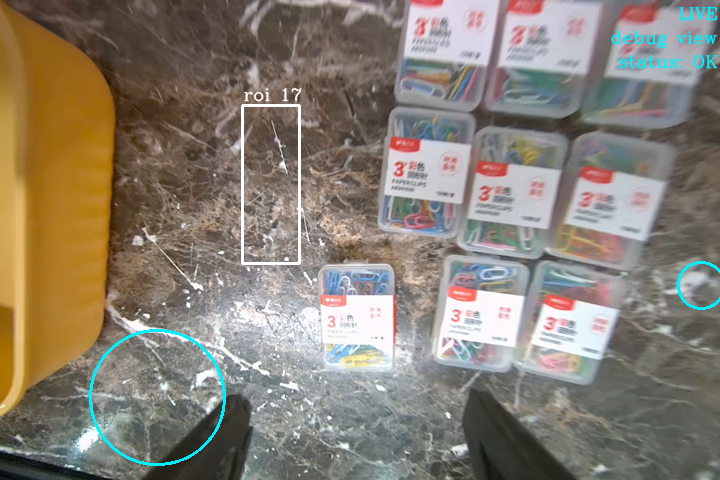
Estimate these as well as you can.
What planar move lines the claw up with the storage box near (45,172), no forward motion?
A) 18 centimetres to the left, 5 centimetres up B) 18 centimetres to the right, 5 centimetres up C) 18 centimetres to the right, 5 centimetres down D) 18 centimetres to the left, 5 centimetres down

A

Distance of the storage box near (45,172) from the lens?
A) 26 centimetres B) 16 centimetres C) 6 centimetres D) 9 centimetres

B

